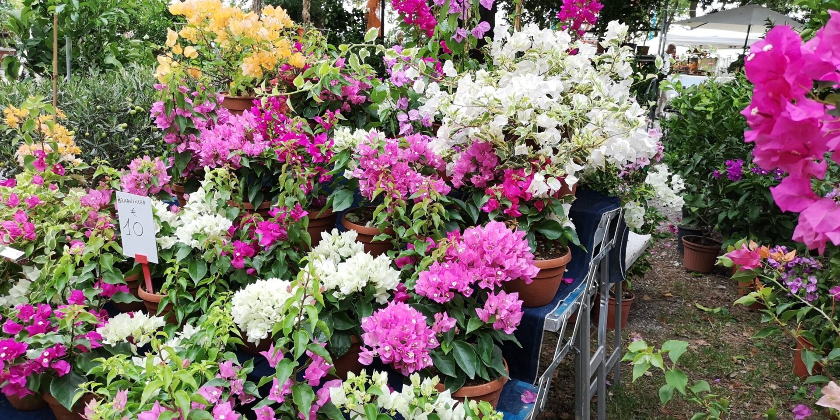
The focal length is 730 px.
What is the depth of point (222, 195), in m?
2.134
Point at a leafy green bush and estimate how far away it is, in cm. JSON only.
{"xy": [709, 164], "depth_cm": 488.2}
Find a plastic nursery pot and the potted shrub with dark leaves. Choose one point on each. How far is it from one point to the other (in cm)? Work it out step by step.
Plastic nursery pot: at (481, 390), depth ≈ 174.8 cm
Potted shrub with dark leaves: at (350, 292), depth ≈ 177.1 cm
Difference across the image ≈ 39.2 cm
Depth difference = 177.1 − 174.8 = 2.3 cm
Total distance = √(difference across the image² + depth difference²) = √(39.2² + 2.3²) = 39.3 cm
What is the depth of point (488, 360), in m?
1.760
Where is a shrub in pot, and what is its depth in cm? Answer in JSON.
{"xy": [456, 313], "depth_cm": 180.3}
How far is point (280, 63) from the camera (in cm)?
241.3
